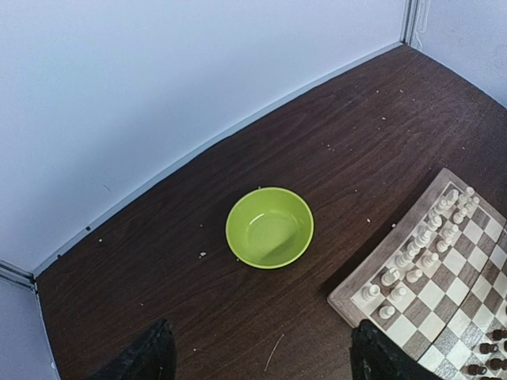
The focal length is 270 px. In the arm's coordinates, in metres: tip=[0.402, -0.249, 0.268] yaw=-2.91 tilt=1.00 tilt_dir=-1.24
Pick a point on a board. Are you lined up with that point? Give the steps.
Board: at (449, 310)
Spot straight below the gripper: (293, 345)
Offset right in the image ≈ 0.207 m
Offset up in the image ≈ 0.015 m
Image right, in the arm's axes = (cos(yaw), sin(yaw)) = (cos(-2.91), sin(-2.91)) = (-0.973, -0.230)
Image up, in the arm's axes = (-sin(yaw), cos(yaw)) = (0.230, -0.973)
Move = offset right × image right + offset up × image up = 0.207 × (-0.973, -0.230) + 0.015 × (0.230, -0.973) = (-0.198, -0.062) m
New position = tip + move = (0.402, -0.249) + (-0.198, -0.062) = (0.204, -0.311) m
Length of the move = √((-0.198)² + (-0.062)²) = 0.207 m
Lined up (within 0.02 m)? 0.207 ≥ 0.02, so no
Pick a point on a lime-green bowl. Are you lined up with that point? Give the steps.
Lime-green bowl: at (270, 222)
Spot straight below the gripper: (293, 345)
Offset right in the image ≈ -0.026 m
Offset up in the image ≈ 0.170 m
Image right, in the arm's axes = (cos(yaw), sin(yaw)) = (cos(-2.91), sin(-2.91)) = (-0.973, -0.230)
Image up, in the arm's axes = (-sin(yaw), cos(yaw)) = (0.230, -0.973)
Move = offset right × image right + offset up × image up = -0.026 × (-0.973, -0.230) + 0.170 × (0.230, -0.973) = (0.064, -0.159) m
New position = tip + move = (0.402, -0.249) + (0.064, -0.159) = (0.466, -0.408) m
Length of the move = √(0.064² + (-0.159)²) = 0.171 m
Lined up (within 0.02 m)? 0.171 ≥ 0.02, so no
